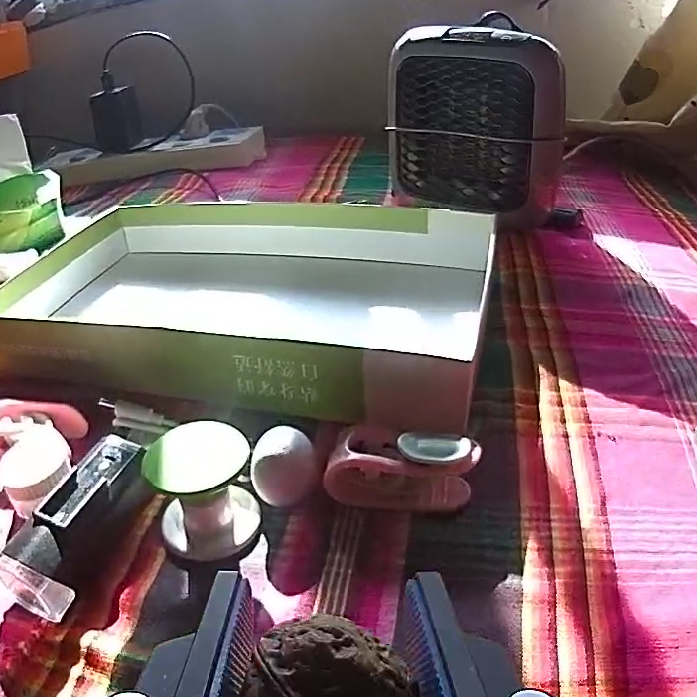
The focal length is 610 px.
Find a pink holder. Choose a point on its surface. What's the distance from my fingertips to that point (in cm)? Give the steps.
Where the fingertips would meet: pixel (325, 606), depth ≈ 12.9 cm
Pink holder: pixel (372, 472), depth ≈ 19.1 cm
Ahead = object depth - fingertip depth = 19.1 - 12.9 = 6.2 cm
Right of the fingertips ≈ 1.5 cm
Down from the fingertips ≈ -2.6 cm
Distance = sqrt(ahead^2 + right^2 + down^2) = sqrt(6.2^2 + 1.5^2 + (-2.6)^2) = 6.9 cm
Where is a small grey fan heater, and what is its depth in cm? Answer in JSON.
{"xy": [472, 95], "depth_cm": 32.2}
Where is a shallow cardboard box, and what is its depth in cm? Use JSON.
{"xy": [301, 310], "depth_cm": 30.2}
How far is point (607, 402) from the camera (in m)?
0.23
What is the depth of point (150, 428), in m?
0.23
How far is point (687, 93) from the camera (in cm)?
46.3
